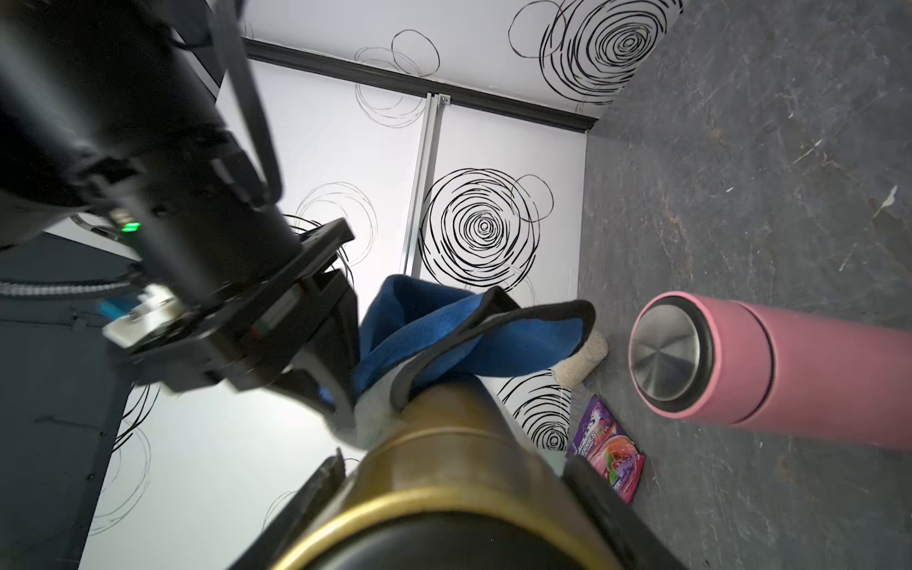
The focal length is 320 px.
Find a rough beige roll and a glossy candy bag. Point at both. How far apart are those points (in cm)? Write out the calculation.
Rough beige roll: at (571, 371), depth: about 63.8 cm
Glossy candy bag: at (603, 444), depth: about 52.5 cm
Difference in the image plane: about 8.6 cm
Depth difference = 63.8 - 52.5 = 11.3 cm
Straight-line distance = sqrt(difference in the image plane^2 + depth difference^2) = sqrt(8.6^2 + 11.3^2) = 14.2 cm
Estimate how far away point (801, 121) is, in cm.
32.7
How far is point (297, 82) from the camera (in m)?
0.822
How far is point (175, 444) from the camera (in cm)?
66.0
